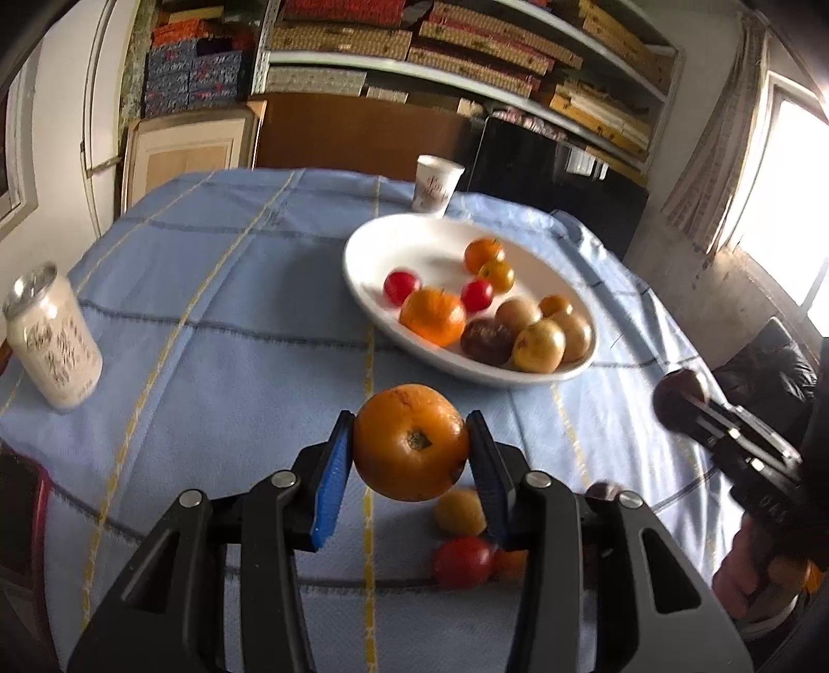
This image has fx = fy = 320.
[request] If you crop this photo a little at a time from the top edge, which of the large orange at pixel column 410, row 433 or the paper cup gets cut off first?
[reply] The paper cup
[request] Were both items moved onto the same ray from the camera without changing their distances, which would be the occluder, the paper cup or the red tomato at pixel column 461, row 564?
[reply] The red tomato
[request] A laser rangefinder at the camera fires one pulse that strikes both the large orange at pixel column 410, row 433 and the paper cup. Does the reflection off the large orange at pixel column 410, row 433 come back earlier?
[reply] Yes
